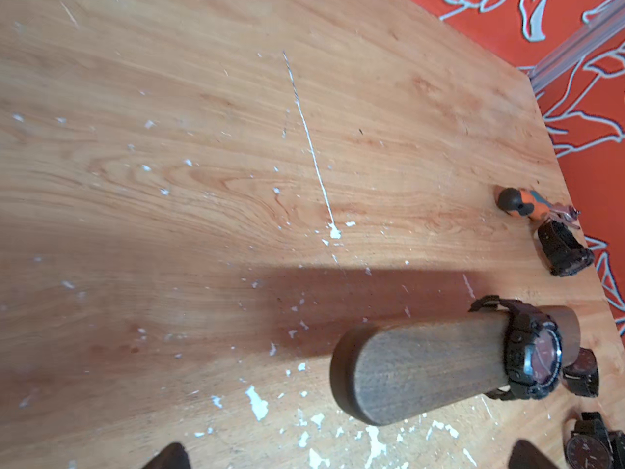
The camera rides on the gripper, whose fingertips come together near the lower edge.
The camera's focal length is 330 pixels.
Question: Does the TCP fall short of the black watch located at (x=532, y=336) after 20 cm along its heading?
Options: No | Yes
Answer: No

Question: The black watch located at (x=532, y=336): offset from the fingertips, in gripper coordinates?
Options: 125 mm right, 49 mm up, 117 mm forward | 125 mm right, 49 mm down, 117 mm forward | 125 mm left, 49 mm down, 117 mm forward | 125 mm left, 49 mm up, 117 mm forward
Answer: 125 mm right, 49 mm down, 117 mm forward

